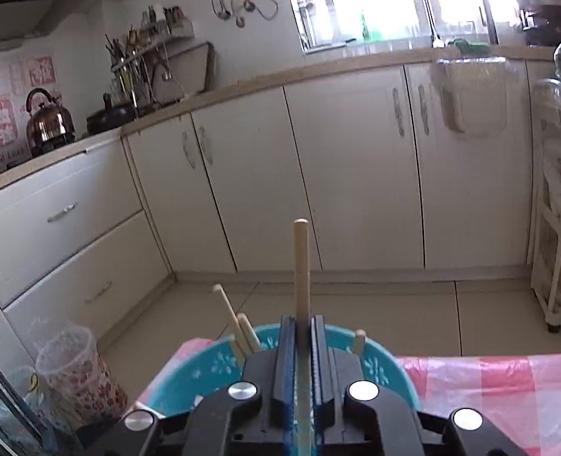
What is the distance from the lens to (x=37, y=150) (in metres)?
1.13

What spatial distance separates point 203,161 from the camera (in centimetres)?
118.5

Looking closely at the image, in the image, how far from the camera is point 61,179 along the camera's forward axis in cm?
100.0

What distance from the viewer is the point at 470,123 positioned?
2.318 ft

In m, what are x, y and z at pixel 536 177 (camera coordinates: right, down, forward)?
(0.747, -0.160, 0.753)

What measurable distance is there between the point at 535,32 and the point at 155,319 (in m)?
1.94

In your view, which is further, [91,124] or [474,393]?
[91,124]

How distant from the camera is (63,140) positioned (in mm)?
1183

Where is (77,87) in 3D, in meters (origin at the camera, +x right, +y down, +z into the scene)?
(-1.170, -0.810, 1.516)

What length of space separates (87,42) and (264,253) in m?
1.67

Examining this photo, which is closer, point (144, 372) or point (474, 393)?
point (474, 393)

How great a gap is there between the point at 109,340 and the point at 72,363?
466 millimetres

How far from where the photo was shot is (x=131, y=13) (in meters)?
1.53

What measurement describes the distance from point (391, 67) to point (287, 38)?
2.496 feet

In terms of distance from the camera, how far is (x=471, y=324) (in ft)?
2.77

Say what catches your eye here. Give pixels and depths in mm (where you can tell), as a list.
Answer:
- teal holder [190, 375]: 167 mm
- upright pale chopstick [302, 262]

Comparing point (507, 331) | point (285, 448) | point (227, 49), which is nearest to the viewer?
point (285, 448)

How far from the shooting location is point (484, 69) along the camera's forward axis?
609mm
